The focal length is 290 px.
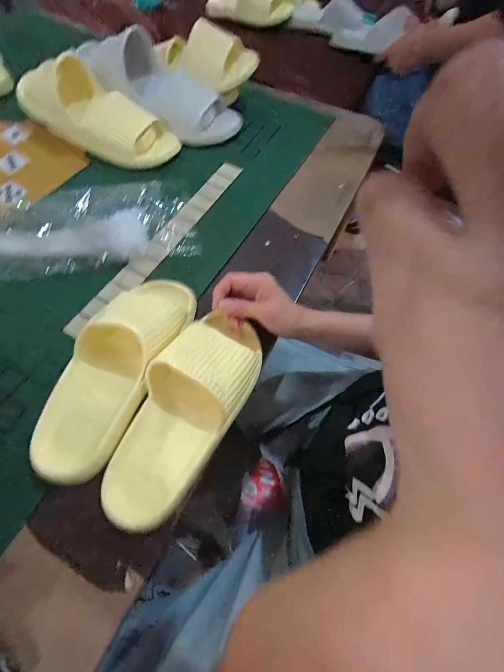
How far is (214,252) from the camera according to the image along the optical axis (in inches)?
17.31

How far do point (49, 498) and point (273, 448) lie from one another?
0.30 metres

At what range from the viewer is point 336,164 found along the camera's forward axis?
57.3 cm

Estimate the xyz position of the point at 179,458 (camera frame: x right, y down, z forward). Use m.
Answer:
(-0.074, 0.125, 0.293)

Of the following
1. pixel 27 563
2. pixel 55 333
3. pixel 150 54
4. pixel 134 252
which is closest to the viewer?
pixel 27 563

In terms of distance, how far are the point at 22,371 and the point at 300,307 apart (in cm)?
34.2

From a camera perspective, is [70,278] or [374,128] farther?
[374,128]

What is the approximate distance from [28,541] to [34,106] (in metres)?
0.62

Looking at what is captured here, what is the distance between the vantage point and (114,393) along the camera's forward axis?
0.32 meters

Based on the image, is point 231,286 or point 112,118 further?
point 112,118

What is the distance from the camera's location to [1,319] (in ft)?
1.17

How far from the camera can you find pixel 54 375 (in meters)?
0.35

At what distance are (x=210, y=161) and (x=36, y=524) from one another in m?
0.60

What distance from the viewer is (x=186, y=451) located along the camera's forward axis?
29.6 cm

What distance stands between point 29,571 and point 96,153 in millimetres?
596

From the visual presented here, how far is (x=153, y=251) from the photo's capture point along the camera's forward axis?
42.1 cm

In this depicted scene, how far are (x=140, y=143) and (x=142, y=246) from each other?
0.697 ft

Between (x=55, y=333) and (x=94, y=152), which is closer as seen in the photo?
(x=55, y=333)

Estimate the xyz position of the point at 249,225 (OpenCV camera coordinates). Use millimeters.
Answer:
(-4, -173, 447)

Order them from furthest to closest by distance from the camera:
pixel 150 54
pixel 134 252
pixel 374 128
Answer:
pixel 374 128 > pixel 150 54 > pixel 134 252

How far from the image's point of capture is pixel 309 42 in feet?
2.45

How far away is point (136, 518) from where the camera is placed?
10.28 inches

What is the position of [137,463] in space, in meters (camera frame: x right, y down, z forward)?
(-0.114, 0.127, 0.286)
